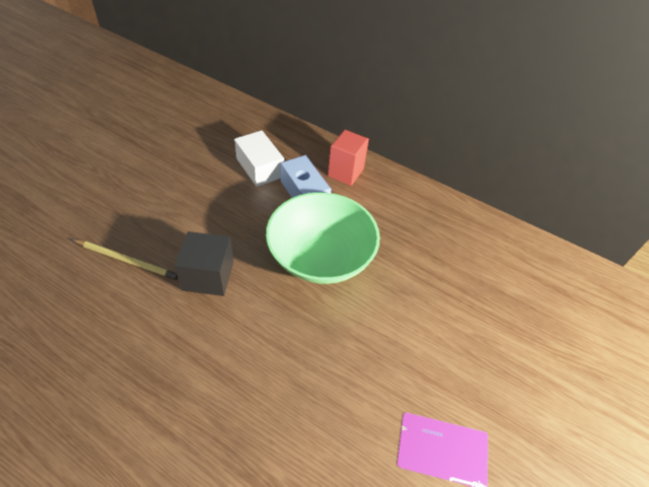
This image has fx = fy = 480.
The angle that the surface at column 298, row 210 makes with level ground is 62 deg.
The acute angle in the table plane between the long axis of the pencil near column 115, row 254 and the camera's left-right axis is 20 deg.
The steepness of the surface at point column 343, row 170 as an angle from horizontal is 90 deg.
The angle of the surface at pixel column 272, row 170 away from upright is 0 deg.
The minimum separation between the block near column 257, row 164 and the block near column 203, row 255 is 135 mm.
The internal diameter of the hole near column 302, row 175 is 19 mm.
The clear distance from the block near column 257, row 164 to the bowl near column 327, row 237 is 82 mm.
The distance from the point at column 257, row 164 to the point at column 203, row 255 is 175 mm.
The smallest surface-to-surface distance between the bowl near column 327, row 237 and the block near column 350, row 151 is 68 mm.
